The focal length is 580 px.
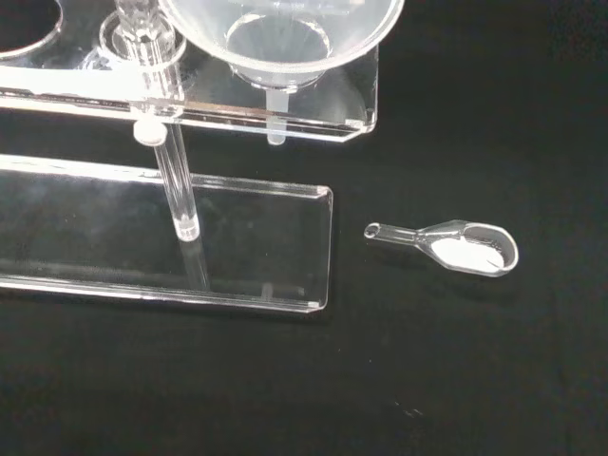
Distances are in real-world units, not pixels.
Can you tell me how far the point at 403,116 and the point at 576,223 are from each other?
0.155 meters

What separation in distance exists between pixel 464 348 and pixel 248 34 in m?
0.247

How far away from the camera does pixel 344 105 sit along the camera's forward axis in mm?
235

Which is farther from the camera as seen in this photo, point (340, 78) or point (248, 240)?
point (248, 240)

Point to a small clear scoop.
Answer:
(447, 244)

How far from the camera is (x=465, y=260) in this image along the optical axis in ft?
1.333

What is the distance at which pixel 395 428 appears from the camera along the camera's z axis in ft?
1.171

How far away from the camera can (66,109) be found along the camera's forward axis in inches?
9.25

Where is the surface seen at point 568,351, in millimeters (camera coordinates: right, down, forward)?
(174, 82, 389)

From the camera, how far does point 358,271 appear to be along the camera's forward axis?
15.91 inches

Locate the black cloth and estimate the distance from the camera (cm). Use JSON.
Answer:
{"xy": [475, 380], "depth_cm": 37.5}

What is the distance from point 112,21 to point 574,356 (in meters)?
0.341

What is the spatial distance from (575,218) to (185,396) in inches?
12.14

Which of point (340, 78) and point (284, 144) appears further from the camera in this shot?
point (284, 144)

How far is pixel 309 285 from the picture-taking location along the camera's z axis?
39.5 centimetres

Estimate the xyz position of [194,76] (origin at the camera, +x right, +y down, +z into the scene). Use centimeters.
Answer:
(-4.6, -6.3, 24.0)

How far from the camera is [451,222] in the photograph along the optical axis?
0.405 meters

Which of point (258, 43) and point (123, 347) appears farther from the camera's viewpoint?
point (123, 347)

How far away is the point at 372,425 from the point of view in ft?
1.170
